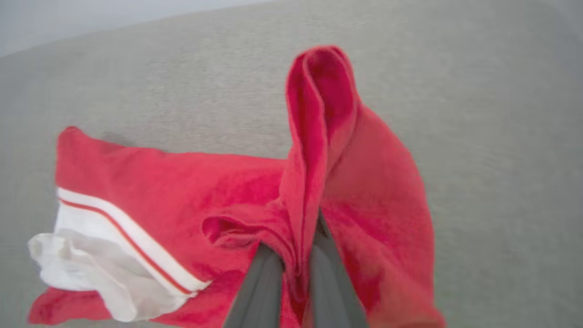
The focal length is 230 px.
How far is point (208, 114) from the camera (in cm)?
23.2
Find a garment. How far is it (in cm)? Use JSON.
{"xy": [187, 208], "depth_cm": 17.0}
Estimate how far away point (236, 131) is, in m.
0.217
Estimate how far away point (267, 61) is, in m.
0.250
